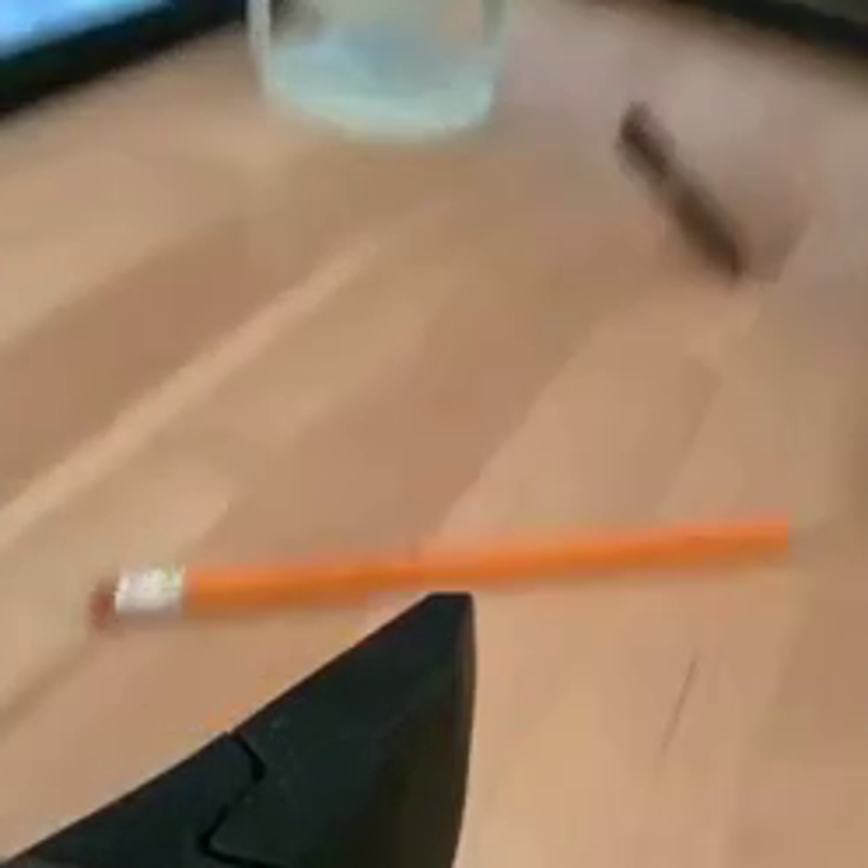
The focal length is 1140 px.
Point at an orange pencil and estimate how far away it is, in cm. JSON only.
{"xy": [152, 593], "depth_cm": 26.0}
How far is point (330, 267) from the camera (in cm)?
39.3
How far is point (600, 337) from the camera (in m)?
0.390
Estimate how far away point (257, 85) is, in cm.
50.2
